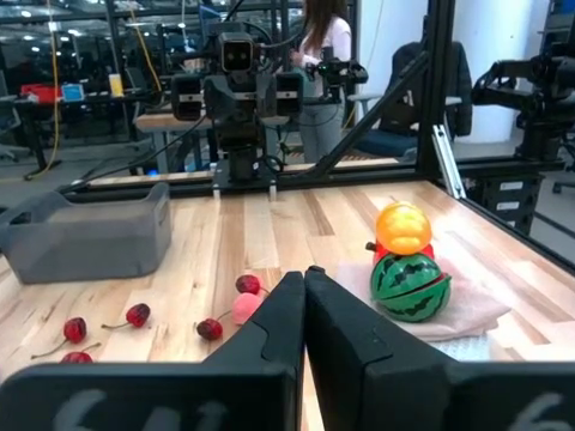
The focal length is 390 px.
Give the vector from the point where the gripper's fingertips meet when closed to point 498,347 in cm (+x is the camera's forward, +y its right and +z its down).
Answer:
(23.4, 17.9, 9.5)

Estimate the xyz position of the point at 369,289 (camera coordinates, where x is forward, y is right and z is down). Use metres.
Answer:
(0.375, 0.078, 0.071)

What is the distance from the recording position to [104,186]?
75.1 centimetres

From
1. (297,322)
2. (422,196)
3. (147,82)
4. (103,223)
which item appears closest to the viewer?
(297,322)

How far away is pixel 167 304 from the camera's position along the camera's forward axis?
1.350 feet

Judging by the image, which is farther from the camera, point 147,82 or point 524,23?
point 524,23

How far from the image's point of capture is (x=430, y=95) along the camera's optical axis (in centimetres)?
73.4

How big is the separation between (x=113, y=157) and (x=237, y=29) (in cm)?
353.2

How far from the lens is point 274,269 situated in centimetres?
47.7

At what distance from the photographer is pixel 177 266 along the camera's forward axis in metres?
0.492

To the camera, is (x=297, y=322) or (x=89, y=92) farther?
(x=89, y=92)

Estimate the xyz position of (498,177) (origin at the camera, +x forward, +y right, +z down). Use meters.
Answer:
(0.796, 0.421, -0.075)

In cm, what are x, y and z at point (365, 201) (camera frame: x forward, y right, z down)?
(69.1, 13.6, -2.4)

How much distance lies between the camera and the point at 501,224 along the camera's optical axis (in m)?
0.589

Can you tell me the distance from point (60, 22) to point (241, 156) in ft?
12.634

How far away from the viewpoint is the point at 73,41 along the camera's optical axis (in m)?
3.533

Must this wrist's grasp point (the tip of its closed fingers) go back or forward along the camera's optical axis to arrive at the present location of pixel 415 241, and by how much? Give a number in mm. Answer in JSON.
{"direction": "forward", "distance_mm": 225}

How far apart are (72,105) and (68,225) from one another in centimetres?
370.0

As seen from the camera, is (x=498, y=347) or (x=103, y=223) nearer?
(x=498, y=347)

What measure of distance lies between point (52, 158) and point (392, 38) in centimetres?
355.0

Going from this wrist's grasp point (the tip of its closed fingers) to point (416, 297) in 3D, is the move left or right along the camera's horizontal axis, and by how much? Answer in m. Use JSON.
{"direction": "right", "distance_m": 0.099}

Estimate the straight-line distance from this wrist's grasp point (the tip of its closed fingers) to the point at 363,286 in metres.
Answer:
0.285

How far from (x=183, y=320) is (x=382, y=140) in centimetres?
227.4

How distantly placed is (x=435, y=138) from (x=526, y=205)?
259mm

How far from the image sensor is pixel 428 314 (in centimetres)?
32.0

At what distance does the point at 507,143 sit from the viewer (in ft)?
13.110

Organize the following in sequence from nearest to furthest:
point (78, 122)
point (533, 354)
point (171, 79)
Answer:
1. point (533, 354)
2. point (171, 79)
3. point (78, 122)
